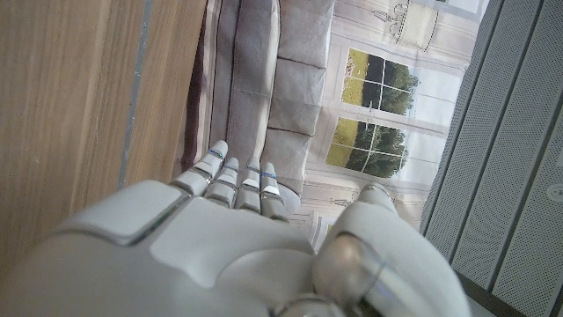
The photo places point [376, 106] at a depth of 61.7 cm.
Between point [491, 40] and point [501, 222], the more distant from the lens is point [491, 40].
From the camera's viewpoint, the farther of point [396, 27] and point [164, 101] is point [396, 27].
The z-distance from the camera to point [69, 145] is 20.9 cm.
Along the camera's viewing axis, point [348, 37] is 58.9 cm out.
The estimated distance from point [396, 27] to point [501, 222] is 109.3 cm.
